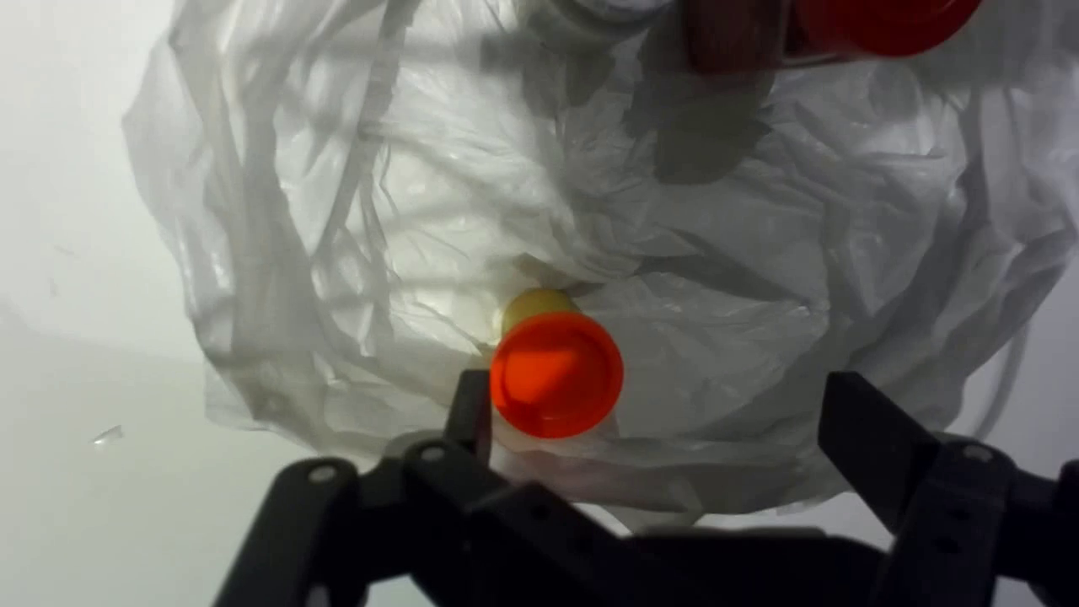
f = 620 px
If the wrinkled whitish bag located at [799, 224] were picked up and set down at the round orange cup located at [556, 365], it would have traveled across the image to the left.
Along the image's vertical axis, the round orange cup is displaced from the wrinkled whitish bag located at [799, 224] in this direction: down.
